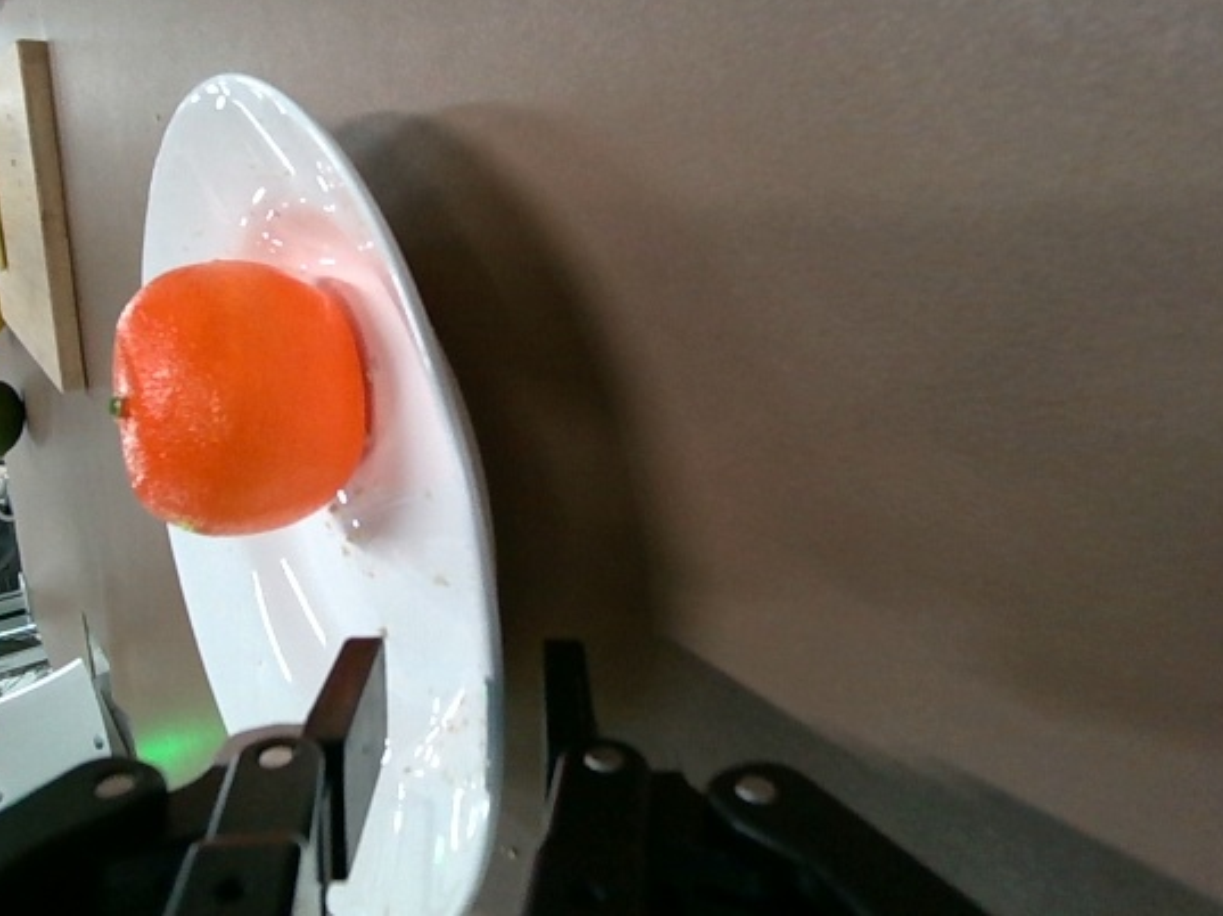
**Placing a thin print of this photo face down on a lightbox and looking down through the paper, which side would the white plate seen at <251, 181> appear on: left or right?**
right

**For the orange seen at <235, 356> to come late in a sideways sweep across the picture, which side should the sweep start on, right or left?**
right

